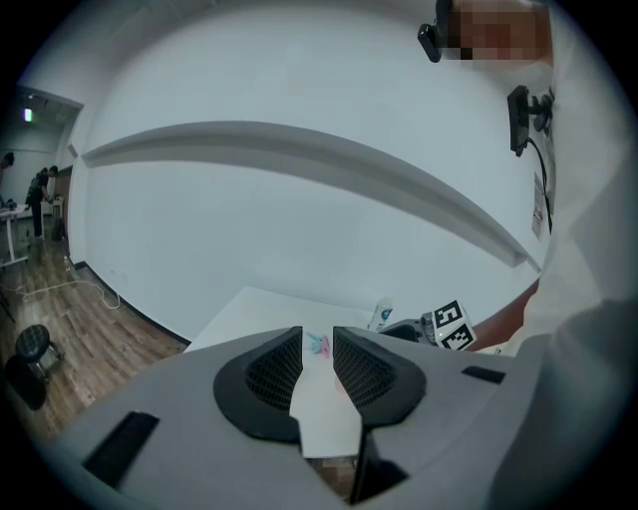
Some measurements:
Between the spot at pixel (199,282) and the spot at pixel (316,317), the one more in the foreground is the spot at pixel (316,317).
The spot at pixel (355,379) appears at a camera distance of 7.9 centimetres.
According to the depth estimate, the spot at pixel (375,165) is 63.2 centimetres from the camera.
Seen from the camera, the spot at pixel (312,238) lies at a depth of 71.4 centimetres.
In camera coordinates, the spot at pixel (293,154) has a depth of 63.2 centimetres.
